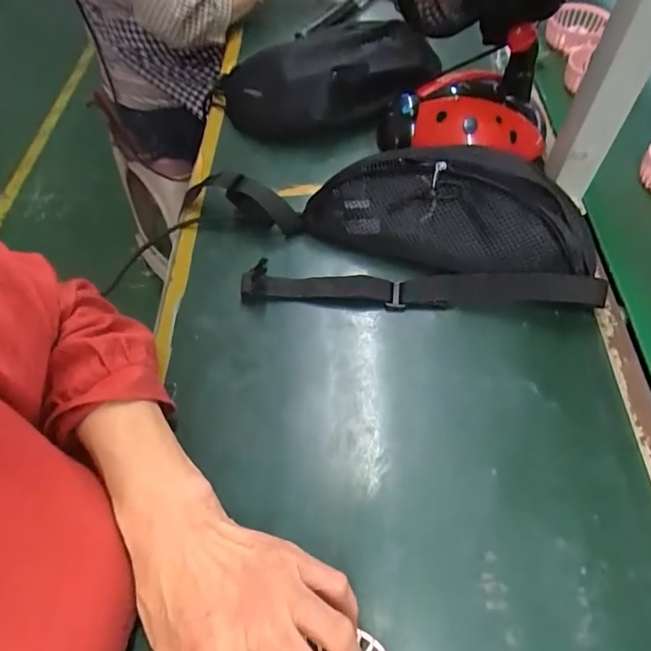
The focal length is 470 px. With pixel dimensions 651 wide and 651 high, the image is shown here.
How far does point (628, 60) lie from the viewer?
40.2 centimetres

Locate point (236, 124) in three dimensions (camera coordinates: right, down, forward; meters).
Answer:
(-0.120, -0.271, 0.660)

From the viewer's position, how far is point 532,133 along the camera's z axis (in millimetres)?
545

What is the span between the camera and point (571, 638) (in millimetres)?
292

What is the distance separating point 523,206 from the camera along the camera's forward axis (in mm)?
424

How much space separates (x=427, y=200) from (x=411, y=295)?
9.2cm

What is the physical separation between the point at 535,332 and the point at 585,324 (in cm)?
4.8

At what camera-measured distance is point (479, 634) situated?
0.29m

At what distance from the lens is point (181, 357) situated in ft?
1.45

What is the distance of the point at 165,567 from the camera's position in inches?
10.16

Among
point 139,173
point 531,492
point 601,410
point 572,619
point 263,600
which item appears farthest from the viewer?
point 139,173

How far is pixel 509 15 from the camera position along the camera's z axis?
0.50 metres

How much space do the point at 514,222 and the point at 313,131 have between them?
307mm

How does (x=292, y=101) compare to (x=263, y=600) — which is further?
(x=292, y=101)

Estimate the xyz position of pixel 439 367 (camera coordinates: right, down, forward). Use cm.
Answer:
(10.0, 3.8, 41.0)

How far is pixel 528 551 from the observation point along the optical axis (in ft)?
1.05

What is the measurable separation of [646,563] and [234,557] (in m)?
0.28

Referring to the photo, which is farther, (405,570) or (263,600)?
(405,570)

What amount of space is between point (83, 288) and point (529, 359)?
1.216ft

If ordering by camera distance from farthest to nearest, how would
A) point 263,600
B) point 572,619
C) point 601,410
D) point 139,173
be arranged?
1. point 139,173
2. point 601,410
3. point 572,619
4. point 263,600

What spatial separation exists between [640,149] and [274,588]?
1.934ft

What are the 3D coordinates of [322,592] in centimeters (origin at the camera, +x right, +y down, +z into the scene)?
(-0.2, 15.2, 25.9)
